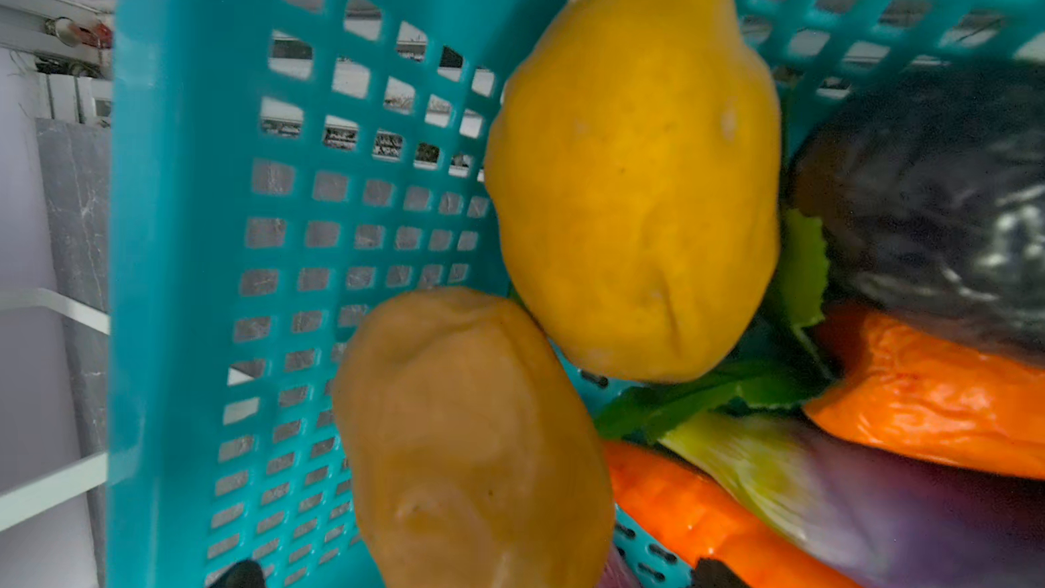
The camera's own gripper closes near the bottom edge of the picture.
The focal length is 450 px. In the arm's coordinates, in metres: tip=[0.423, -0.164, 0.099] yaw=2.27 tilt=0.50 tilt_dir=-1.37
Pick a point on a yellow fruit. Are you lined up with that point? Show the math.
Yellow fruit: pixel (635, 170)
Where the gripper would land: (472, 585)
Error right in the image ≈ 0.025 m
Error up in the image ≈ 0.077 m
Image right, in the arm's axes = (cos(yaw), sin(yaw)) = (cos(2.27), sin(2.27)) = (-0.644, 0.765)
Image up, in the arm's axes = (-sin(yaw), cos(yaw)) = (-0.765, -0.644)
Move = error right × image right + error up × image up = 0.025 × (-0.644, 0.765) + 0.077 × (-0.765, -0.644) = (-0.075, -0.030) m
Target = tip + move = (0.423, -0.164) + (-0.075, -0.030) = (0.348, -0.194) m
Length of the move = √((-0.075)² + (-0.030)²) = 0.081 m
Lined up (within 0.02 m)? 0.081 ≥ 0.02, so no
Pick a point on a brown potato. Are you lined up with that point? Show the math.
Brown potato: pixel (474, 477)
Where the gripper would land: (472, 585)
Error right in the image ≈ 0.001 m
Error up in the image ≈ 0.025 m
Image right, in the arm's axes = (cos(yaw), sin(yaw)) = (cos(2.27), sin(2.27)) = (-0.644, 0.765)
Image up, in the arm's axes = (-sin(yaw), cos(yaw)) = (-0.765, -0.644)
Move = error right × image right + error up × image up = 0.001 × (-0.644, 0.765) + 0.025 × (-0.765, -0.644) = (-0.020, -0.015) m
Target = tip + move = (0.423, -0.164) + (-0.020, -0.015) = (0.403, -0.179) m
Length of the move = √((-0.020)² + (-0.015)²) = 0.025 m
Lined up (within 0.02 m)? 0.025 ≥ 0.02, so no
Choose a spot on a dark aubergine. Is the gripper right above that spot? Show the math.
Dark aubergine: pixel (968, 219)
Where the gripper would land: (472, 585)
Error right in the image ≈ 0.073 m
Error up in the image ≈ 0.070 m
Image right, in the arm's axes = (cos(yaw), sin(yaw)) = (cos(2.27), sin(2.27)) = (-0.644, 0.765)
Image up, in the arm's axes = (-sin(yaw), cos(yaw)) = (-0.765, -0.644)
Move = error right × image right + error up × image up = 0.073 × (-0.644, 0.765) + 0.070 × (-0.765, -0.644) = (-0.101, 0.011) m
Target = tip + move = (0.423, -0.164) + (-0.101, 0.011) = (0.322, -0.153) m
Length of the move = √((-0.101)² + 0.011²) = 0.102 m
Lined up (within 0.02 m)? 0.102 ≥ 0.02, so no
